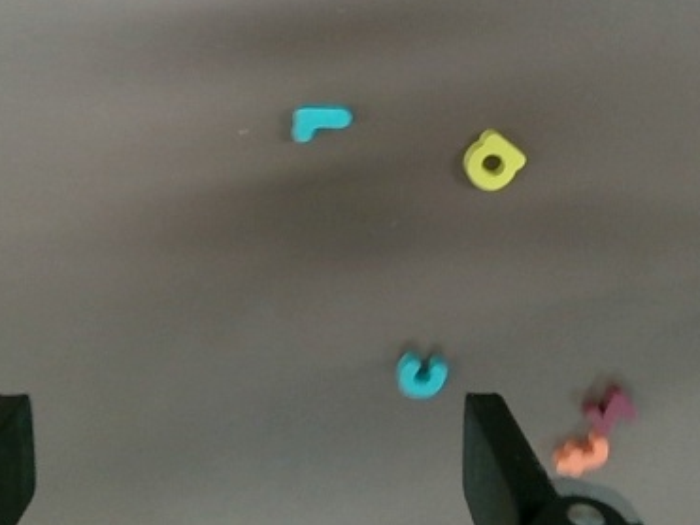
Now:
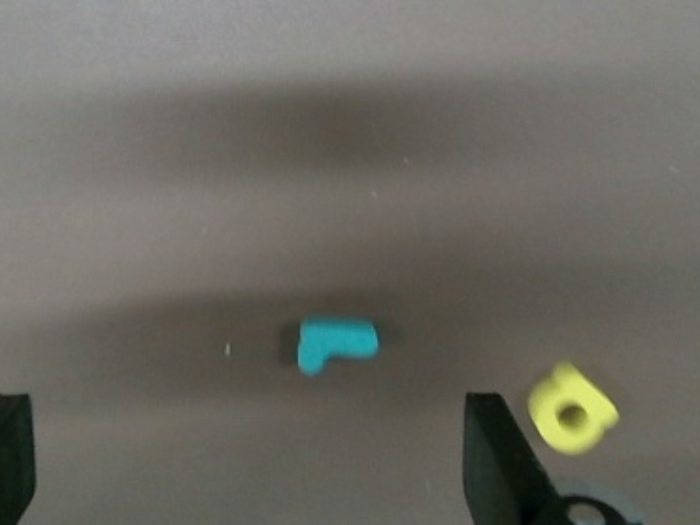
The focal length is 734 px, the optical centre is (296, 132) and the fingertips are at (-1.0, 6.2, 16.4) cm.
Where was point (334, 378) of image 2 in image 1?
[320, 143]
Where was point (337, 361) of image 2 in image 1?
[322, 131]
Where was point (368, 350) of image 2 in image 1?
[344, 124]
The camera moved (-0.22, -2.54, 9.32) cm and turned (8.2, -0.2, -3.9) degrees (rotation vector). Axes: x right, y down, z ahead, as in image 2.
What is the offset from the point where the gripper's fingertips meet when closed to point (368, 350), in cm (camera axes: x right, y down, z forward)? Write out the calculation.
Same point in image 1: (344, 124)
Lens distortion: small
Without the rotation = (344, 124) rotated by (-8.2, 0.2, 3.9) degrees = (344, 233)
Parallax in y = 233 - 350 = -117 px
Pixels from centre = 233 - 132 = 101 px
Depth = (focal length * move down - pixels from centre * move ahead) / parallax = (734 * (-2.54) - 101 * 9.32) / (-117) = (-1864.36 - 941.32) / (-117) = -2805.68 / (-117) = 24.0 cm
Right of the camera = (x - centre x) * depth / focal length = (368 - 296) * 24.0 / 734 = 2.4 cm
Down from the camera = (y - centre y) * depth / focal length = (350 - 132) * 24.0 / 734 = 7.1 cm
From the fingertips = (right, down, depth) - fingertips = (2.4, 7.1, 24.0) - (-1.0, 6.2, 16.4) = (3.4, 0.9, 7.6) cm
Between the fingers? no
